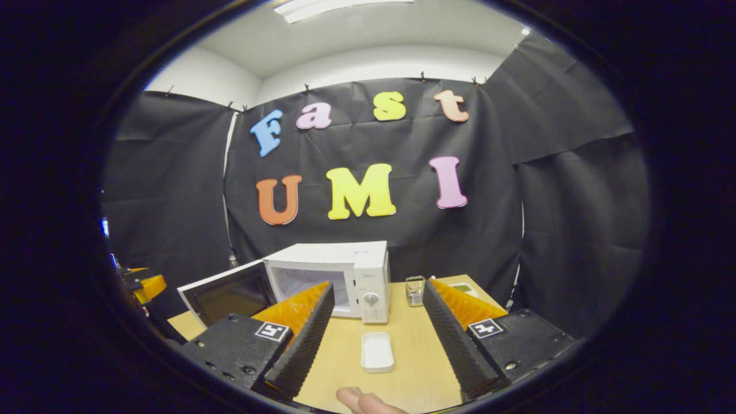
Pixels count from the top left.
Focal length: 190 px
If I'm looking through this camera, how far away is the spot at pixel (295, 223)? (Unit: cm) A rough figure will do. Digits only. 97
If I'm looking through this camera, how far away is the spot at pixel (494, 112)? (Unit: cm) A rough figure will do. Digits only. 78
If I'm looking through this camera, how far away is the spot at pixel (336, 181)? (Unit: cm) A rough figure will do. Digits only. 95
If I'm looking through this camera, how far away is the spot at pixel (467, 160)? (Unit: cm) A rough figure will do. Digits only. 82
